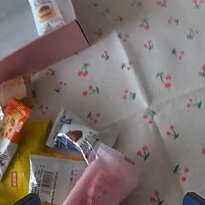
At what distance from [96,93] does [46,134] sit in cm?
6.4

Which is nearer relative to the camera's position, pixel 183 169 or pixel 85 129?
pixel 183 169

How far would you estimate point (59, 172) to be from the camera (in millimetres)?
197

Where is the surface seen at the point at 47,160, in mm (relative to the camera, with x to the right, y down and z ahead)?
(-48, 50, 202)

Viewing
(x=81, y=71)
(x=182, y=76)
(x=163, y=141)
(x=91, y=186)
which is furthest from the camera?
(x=81, y=71)

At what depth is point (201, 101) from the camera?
20.0 cm

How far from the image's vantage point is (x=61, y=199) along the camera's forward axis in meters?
0.188

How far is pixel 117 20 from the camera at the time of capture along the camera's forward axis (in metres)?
0.281

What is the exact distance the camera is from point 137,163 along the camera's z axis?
0.195 meters

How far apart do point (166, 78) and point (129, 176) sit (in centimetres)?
10.0

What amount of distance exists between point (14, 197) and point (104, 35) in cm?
19.9

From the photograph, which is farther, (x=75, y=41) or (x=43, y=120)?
(x=75, y=41)

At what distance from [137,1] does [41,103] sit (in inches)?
6.73

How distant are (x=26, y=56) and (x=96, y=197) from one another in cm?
17.4

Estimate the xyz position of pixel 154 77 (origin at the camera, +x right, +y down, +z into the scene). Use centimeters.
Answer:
(4.9, -2.5, 22.7)

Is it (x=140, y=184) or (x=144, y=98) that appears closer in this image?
(x=140, y=184)

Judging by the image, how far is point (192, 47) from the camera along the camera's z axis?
0.750 ft

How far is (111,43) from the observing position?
0.267 metres

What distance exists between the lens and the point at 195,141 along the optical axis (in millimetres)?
186

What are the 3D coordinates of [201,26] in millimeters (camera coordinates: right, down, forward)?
(105, -85, 236)

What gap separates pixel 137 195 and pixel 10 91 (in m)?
0.174

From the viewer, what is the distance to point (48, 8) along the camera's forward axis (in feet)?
0.968

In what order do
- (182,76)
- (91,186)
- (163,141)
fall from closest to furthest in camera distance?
(91,186), (163,141), (182,76)
